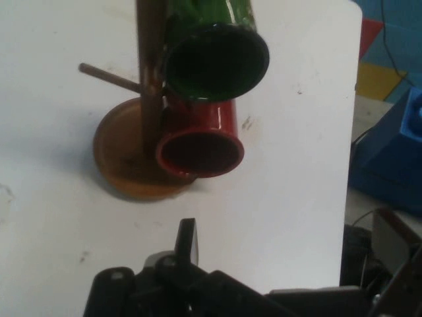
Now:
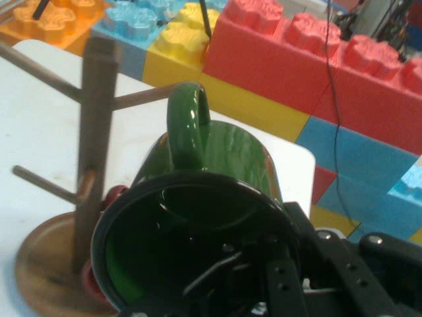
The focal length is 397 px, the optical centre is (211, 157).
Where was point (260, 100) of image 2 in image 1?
out of view
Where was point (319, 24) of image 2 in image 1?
out of view
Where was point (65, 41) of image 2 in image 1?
out of view
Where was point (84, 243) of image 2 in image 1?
[151, 126]
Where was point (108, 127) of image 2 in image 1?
[161, 16]
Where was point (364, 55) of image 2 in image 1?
out of view
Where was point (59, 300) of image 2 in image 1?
[138, 175]
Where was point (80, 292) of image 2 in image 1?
[155, 168]
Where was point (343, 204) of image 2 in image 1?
[390, 55]
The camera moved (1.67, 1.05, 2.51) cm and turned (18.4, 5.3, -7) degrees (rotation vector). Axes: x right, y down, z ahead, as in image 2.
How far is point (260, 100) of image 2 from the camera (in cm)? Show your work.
Same point in image 1: out of view, so can't triangulate
Depth: about 100.2 cm
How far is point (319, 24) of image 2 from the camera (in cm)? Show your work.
Same point in image 1: out of view, so can't triangulate
Depth: about 93.4 cm
